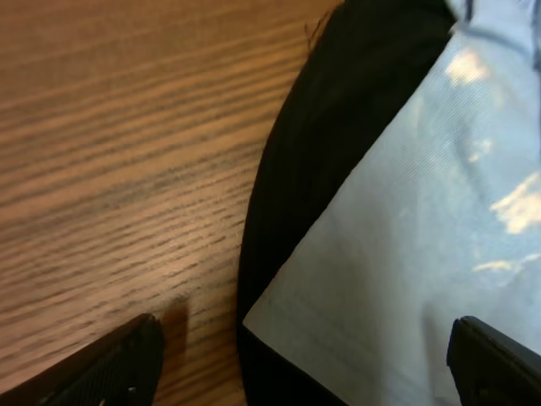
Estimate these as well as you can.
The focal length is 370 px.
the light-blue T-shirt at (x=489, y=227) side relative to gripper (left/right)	right
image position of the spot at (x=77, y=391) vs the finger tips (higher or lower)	lower
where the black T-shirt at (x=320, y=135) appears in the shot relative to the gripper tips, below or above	above
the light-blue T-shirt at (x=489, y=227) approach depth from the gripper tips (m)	0.04
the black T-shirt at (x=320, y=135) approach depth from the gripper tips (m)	0.05
